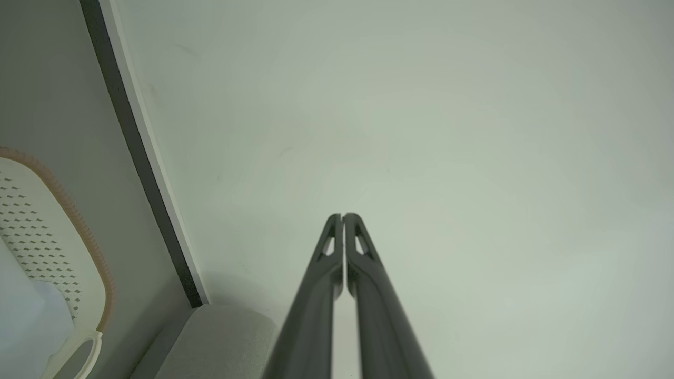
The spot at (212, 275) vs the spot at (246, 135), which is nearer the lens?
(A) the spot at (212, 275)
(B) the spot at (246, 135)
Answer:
B
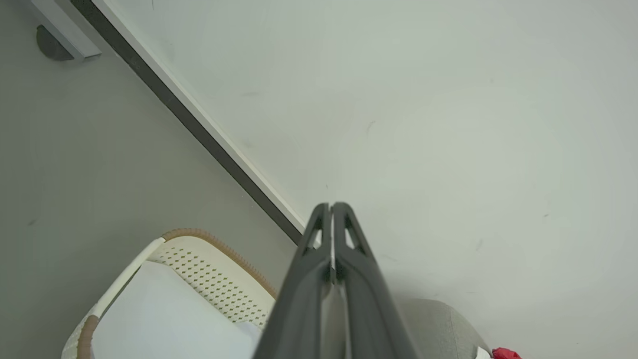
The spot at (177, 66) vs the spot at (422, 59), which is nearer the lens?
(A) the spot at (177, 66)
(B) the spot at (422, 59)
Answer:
B
